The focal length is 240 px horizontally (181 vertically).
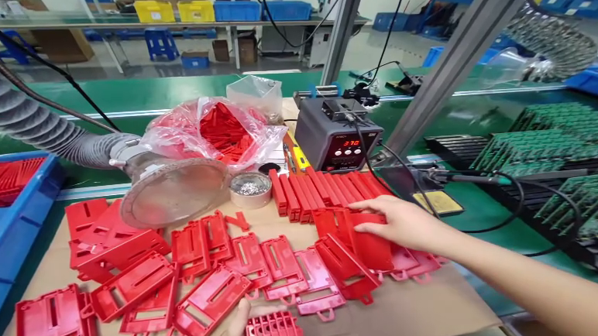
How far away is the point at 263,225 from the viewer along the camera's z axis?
41.9cm

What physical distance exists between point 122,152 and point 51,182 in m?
0.24

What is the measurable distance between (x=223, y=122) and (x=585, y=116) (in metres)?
0.83

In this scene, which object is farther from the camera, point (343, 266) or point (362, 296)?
point (343, 266)

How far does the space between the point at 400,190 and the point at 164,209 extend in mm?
470

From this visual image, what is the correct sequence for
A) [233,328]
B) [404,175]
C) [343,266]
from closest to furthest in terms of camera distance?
[233,328] → [343,266] → [404,175]

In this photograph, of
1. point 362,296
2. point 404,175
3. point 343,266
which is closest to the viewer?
point 362,296

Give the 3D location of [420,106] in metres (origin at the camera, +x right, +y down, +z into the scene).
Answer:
(0.216, -0.144, 0.500)

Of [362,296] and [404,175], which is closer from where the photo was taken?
[362,296]

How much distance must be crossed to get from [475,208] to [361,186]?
0.24 meters

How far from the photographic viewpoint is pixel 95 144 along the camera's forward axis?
371 mm

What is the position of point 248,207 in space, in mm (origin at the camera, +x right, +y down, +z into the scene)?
(-98, 100, 444)

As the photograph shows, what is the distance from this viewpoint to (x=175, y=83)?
4152 mm

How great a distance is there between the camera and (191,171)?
1.333 ft

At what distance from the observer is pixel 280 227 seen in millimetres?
422

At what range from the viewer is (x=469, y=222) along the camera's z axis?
1.619ft

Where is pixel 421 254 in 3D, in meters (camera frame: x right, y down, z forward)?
(0.179, 0.172, 0.369)

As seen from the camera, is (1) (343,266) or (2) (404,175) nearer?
(1) (343,266)

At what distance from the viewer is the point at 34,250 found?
0.32 m

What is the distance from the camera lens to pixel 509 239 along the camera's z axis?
0.49 metres

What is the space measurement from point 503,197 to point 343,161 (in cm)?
34.5

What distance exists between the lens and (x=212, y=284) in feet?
1.01

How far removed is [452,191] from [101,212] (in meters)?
0.72
